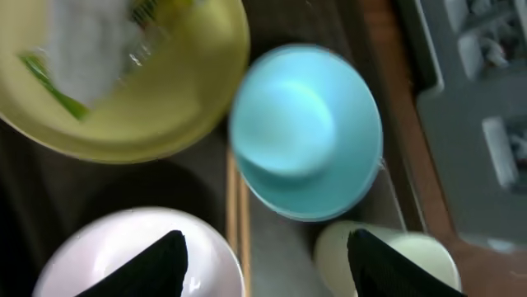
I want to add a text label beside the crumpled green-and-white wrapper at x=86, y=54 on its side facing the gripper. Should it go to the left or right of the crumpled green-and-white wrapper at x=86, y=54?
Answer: right
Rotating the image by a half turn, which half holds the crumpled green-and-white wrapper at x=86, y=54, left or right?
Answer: right
